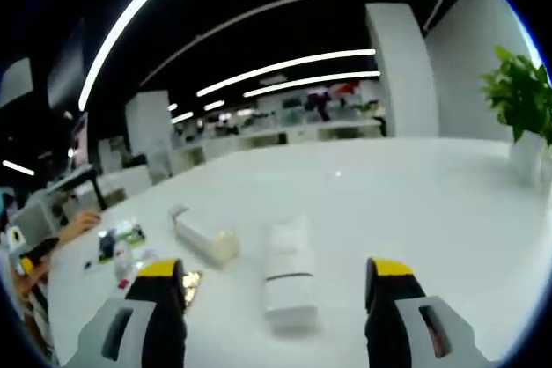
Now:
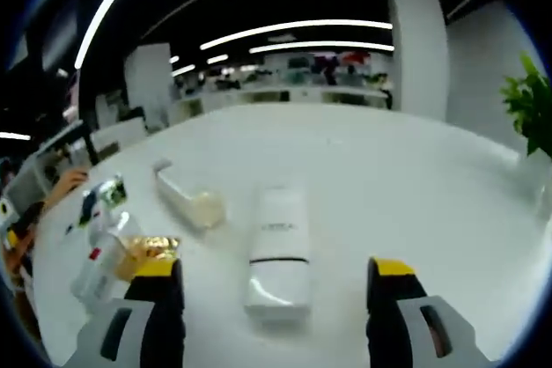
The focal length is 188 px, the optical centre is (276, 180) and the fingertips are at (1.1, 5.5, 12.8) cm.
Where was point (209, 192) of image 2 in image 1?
[225, 231]
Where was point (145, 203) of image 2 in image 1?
[166, 244]
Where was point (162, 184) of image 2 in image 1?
[181, 227]
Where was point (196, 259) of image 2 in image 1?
[218, 286]
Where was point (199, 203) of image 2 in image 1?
[218, 240]
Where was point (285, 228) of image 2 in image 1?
[292, 252]
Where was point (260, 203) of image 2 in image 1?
[270, 236]
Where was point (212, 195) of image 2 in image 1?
[229, 232]
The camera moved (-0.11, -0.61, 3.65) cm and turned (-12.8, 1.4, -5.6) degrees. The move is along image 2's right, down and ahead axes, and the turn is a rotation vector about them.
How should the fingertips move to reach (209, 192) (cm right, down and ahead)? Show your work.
Same point in image 1: (225, 231)
Lens distortion: small
With the camera's turn undone = (225, 231) rotated by (12.8, -1.4, 5.6) degrees = (219, 183)
Parallax in x = 219 − 209 = 10 px
Pixels from centre = 219 − 276 = -57 px
Depth = (focal length × move right − pixels from centre × move ahead) / parallax = (188 × (-0.11) − (-57) × 3.65) / 10 = (-20.68 − (-208.05)) / 10 = 187.37 / 10 = 18.7 cm
Right of the camera ≈ -7.0 cm
Down from the camera ≈ 1.3 cm
From the fingertips = (right, down, depth) − fingertips = (-7.0, 1.3, 18.7) − (1.1, 5.5, 12.8) = (-8.1, -4.2, 5.9) cm
Between the fingers? no
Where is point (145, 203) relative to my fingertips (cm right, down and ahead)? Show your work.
Same point in image 1: (166, 244)
Lens distortion: too large to triangulate
Depth ≈ 22.7 cm
Right of the camera ≈ -19.4 cm
Down from the camera ≈ 3.5 cm
From the fingertips = (right, down, depth) − fingertips = (-19.4, 3.5, 22.7) − (1.1, 5.5, 12.8) = (-20.5, -2.0, 9.9) cm
Between the fingers? no
